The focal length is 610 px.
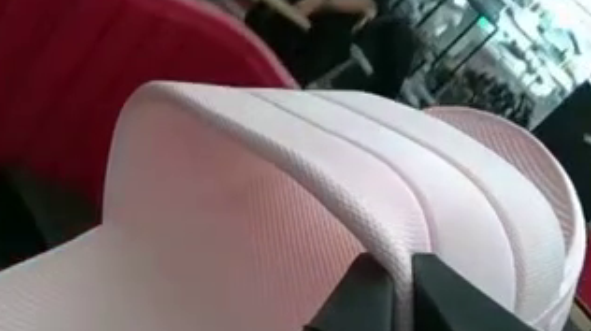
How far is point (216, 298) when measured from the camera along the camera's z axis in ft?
0.487

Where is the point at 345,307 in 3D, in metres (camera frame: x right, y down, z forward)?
(0.007, 0.019, 0.079)

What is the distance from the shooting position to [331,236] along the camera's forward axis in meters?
0.138

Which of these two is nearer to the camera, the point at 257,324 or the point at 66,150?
the point at 257,324

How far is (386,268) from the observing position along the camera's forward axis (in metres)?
0.094

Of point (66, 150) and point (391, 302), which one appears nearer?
point (391, 302)

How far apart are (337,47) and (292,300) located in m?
2.899

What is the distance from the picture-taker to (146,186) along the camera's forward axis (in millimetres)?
158

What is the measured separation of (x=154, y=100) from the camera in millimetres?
154

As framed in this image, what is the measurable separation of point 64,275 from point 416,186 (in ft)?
0.289

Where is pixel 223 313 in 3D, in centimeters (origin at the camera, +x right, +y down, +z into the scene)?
(-1.7, 3.6, 14.6)

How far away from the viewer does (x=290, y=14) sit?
9.115ft

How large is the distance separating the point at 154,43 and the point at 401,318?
0.378m

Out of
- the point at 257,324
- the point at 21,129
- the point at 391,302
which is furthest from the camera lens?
the point at 21,129

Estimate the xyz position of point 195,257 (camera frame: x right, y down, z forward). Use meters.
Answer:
(-0.025, 0.023, 0.153)

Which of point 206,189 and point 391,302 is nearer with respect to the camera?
point 391,302

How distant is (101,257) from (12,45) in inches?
10.50

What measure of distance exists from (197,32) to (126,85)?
0.064 metres

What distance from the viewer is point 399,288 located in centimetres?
8.9

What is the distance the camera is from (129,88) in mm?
449

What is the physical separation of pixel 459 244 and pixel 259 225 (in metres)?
0.050

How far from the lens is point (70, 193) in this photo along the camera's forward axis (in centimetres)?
44.4

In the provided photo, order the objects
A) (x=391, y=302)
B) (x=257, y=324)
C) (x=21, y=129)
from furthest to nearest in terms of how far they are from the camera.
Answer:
(x=21, y=129)
(x=257, y=324)
(x=391, y=302)
